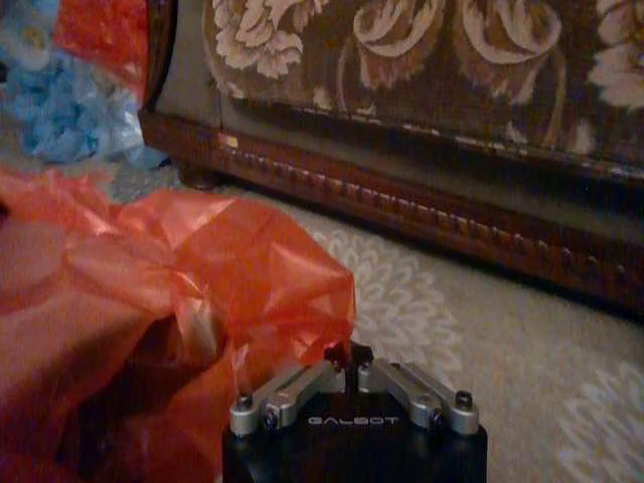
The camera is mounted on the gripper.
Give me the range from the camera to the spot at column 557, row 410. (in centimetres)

54.0cm.

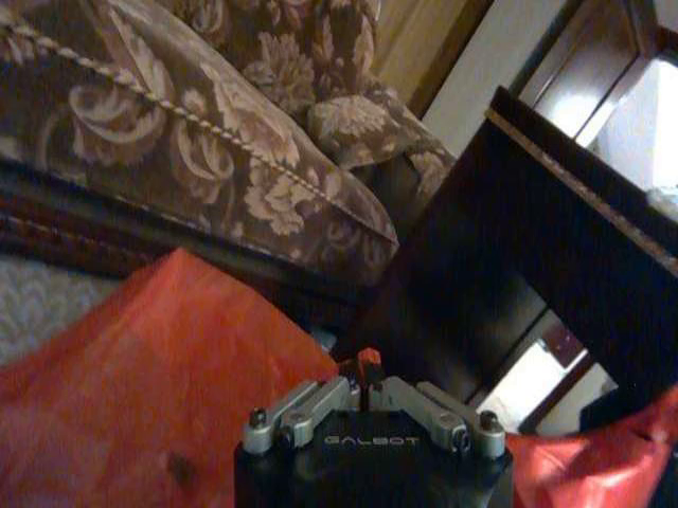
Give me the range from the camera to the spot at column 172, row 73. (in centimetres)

64.4cm.

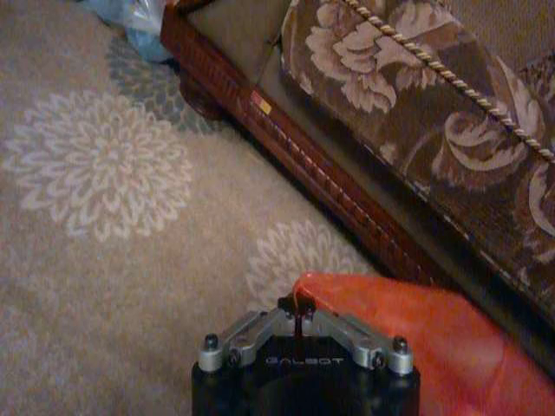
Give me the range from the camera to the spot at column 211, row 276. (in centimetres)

56.4cm.

